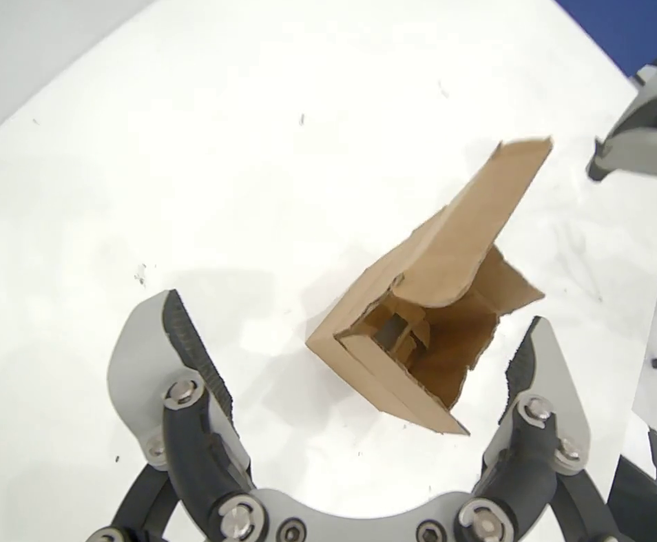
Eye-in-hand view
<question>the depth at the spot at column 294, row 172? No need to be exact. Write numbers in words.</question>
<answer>twenty-eight centimetres</answer>
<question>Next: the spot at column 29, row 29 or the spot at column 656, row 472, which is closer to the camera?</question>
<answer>the spot at column 29, row 29</answer>
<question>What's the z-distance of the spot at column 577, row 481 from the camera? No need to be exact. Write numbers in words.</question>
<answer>seven centimetres</answer>
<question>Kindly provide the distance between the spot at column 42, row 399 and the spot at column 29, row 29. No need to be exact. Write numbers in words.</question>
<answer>twenty-six centimetres</answer>
